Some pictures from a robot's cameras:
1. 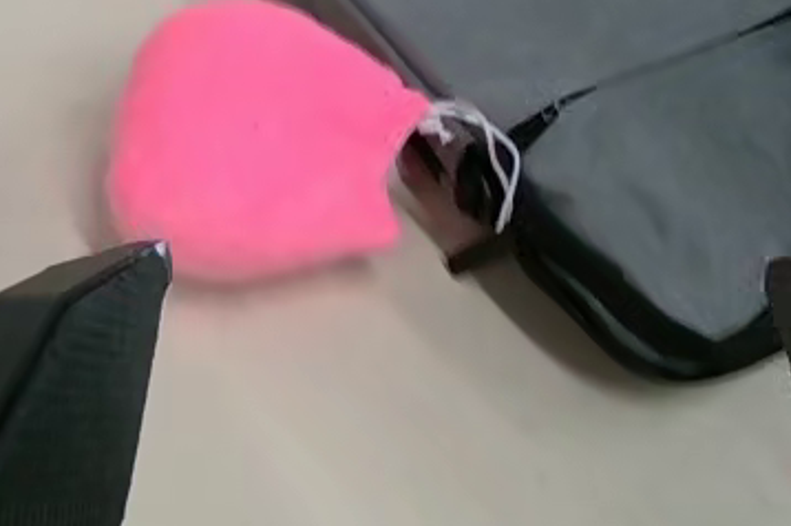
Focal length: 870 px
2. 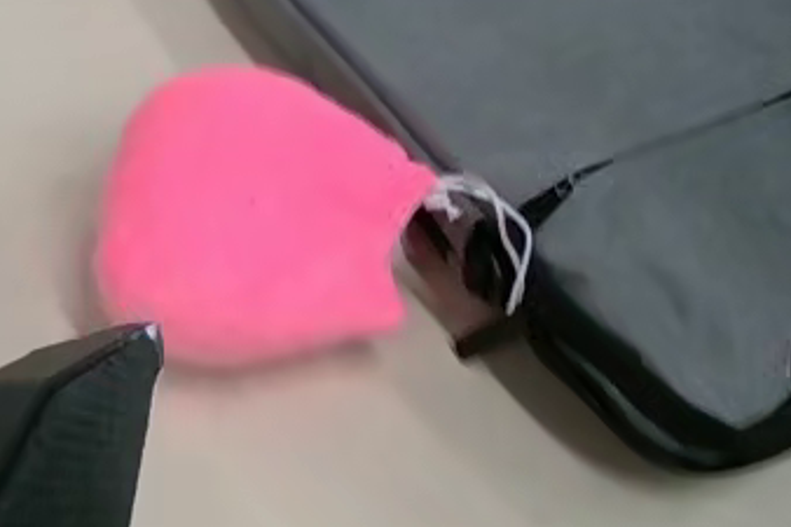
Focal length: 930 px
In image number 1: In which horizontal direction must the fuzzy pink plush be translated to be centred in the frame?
right
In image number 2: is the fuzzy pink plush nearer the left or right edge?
left
